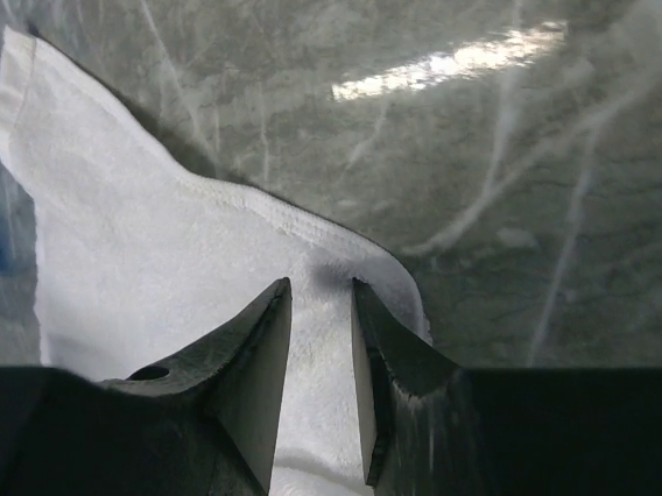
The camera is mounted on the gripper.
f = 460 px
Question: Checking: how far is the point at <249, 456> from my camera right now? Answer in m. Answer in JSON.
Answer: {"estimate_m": 0.087}

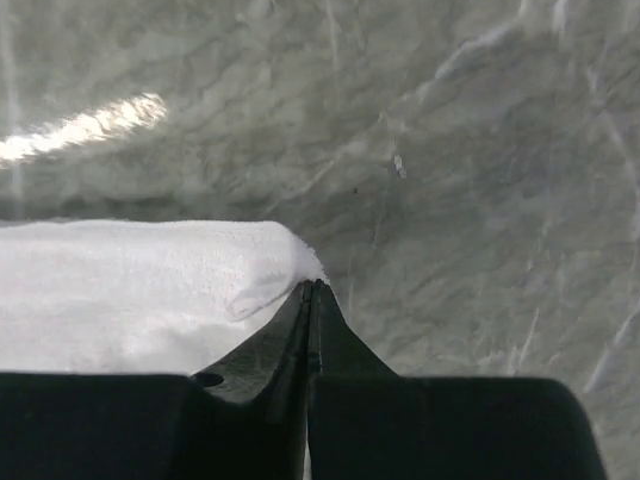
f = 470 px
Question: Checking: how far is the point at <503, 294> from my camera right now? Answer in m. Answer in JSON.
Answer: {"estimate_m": 0.220}

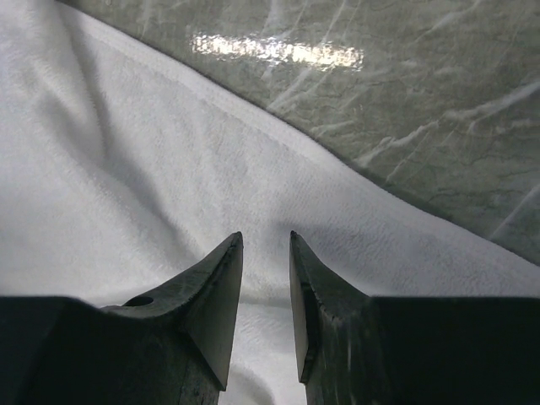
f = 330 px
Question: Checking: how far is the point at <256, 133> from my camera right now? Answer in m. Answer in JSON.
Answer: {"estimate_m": 0.156}

